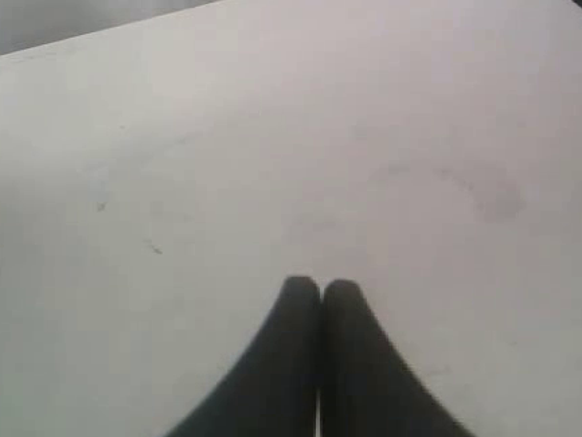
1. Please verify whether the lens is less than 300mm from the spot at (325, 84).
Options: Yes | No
No
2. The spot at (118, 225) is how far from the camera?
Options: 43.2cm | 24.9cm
43.2cm
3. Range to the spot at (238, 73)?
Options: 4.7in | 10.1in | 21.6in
21.6in
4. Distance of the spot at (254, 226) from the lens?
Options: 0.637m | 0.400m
0.400m
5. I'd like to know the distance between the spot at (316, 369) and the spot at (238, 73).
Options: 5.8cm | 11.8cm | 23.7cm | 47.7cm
47.7cm
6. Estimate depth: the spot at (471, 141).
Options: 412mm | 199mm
412mm
